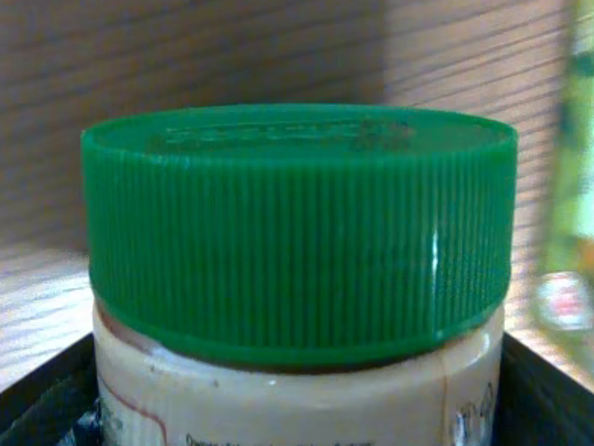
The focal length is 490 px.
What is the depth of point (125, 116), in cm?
10.5
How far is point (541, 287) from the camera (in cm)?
13.2
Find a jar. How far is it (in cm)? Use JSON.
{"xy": [302, 222], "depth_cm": 5.6}
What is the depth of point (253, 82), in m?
0.108
